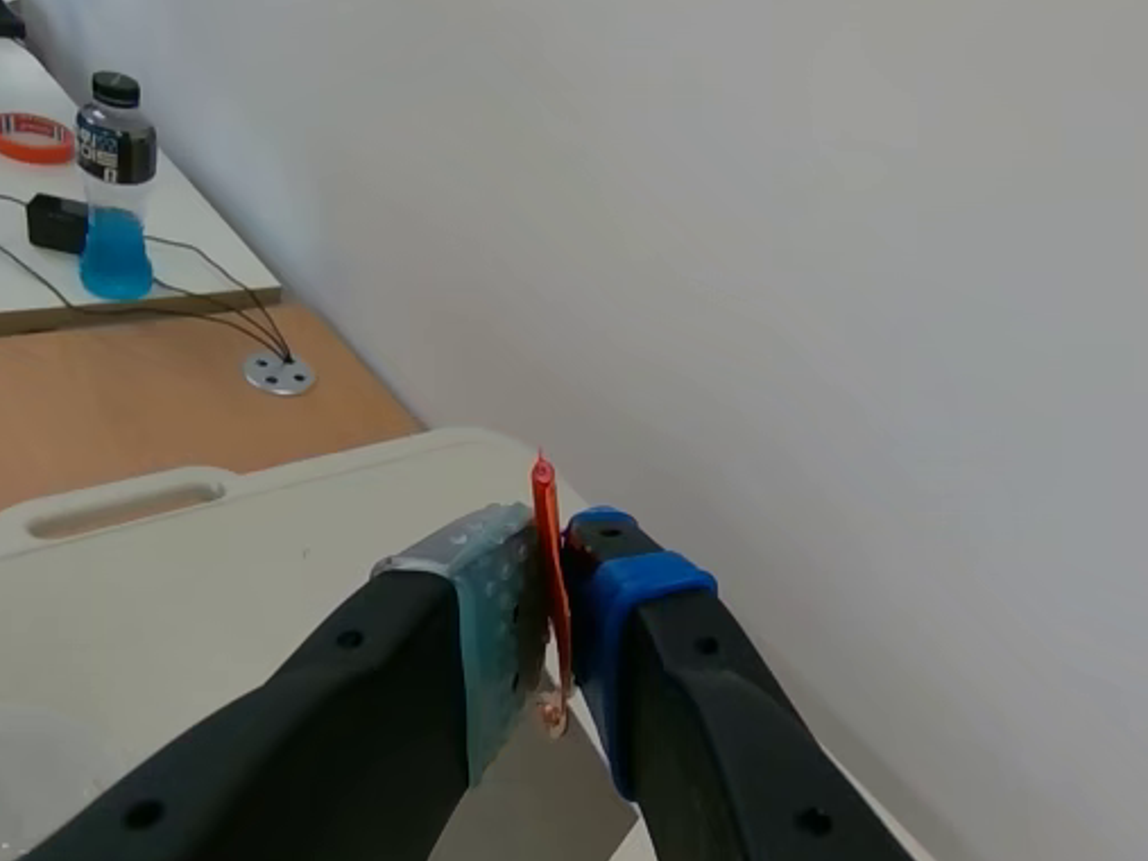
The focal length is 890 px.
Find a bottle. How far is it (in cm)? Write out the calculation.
Pixel: (116, 134)
Edge pixels: (116, 73), (116, 300)
Size in the image = 300 - 73 = 227 px
True size ≈ 22.7 cm
Depth = focal length * true size / size in the image = 890 * 22.7 / 227 = 89.0 cm
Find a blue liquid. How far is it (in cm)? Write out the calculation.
Pixel: (116, 270)
Edge pixels: (113, 300), (122, 209)
Size in the image = sqrt((122 - 113)^2 + (300 - 209)^2) = 91 px
True size ≈ 9.4 cm
Depth = focal length * true size / size in the image = 890 * 9.4 / 91 = 91.9 cm
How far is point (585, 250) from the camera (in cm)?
74.7
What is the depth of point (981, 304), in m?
0.55
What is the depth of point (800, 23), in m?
0.57
